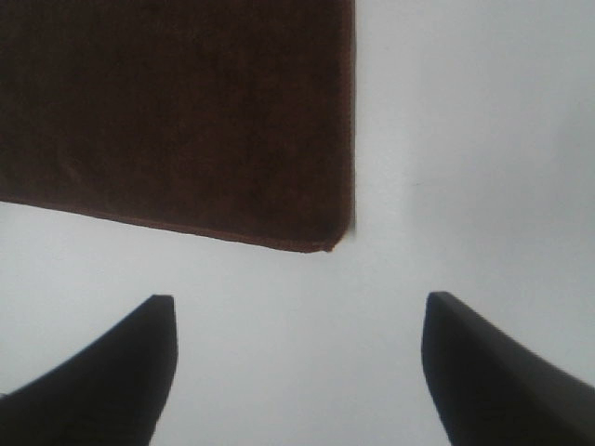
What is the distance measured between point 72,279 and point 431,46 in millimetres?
292

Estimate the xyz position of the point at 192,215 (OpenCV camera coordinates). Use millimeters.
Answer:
(-63, 5, 278)

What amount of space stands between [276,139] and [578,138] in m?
0.134

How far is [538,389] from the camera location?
7.5 centimetres

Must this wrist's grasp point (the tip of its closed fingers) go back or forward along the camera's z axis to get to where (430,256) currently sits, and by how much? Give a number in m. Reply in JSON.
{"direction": "forward", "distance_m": 0.099}

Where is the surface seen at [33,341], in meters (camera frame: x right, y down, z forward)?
(-0.214, 0.109, 0.380)

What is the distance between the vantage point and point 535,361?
85 mm

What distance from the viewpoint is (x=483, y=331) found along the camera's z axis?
96 millimetres

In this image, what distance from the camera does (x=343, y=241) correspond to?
23.9cm

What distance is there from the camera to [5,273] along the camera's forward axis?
381mm

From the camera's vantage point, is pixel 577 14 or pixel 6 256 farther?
pixel 6 256

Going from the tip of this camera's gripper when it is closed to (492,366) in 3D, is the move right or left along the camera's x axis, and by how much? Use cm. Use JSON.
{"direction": "right", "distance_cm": 3.5}

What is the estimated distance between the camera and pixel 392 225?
0.225m

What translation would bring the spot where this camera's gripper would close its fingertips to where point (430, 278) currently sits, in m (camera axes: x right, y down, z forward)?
(0.063, 0.003, 0.101)

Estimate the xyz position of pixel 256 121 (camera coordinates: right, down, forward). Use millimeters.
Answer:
(-22, -45, 244)

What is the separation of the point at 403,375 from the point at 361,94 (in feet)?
0.467

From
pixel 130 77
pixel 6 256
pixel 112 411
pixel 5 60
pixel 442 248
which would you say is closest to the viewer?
pixel 112 411

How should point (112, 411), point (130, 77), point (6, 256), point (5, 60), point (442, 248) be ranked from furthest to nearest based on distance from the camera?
point (6, 256) > point (5, 60) > point (130, 77) > point (442, 248) > point (112, 411)

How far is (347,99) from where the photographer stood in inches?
8.68

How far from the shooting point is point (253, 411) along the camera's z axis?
290 mm

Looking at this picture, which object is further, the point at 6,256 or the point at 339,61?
the point at 6,256

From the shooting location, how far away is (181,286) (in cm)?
29.7

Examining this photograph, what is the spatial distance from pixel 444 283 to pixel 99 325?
25.0 centimetres

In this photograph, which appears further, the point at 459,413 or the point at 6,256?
the point at 6,256

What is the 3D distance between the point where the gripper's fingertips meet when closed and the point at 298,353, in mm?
154

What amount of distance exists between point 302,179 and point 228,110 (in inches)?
2.21
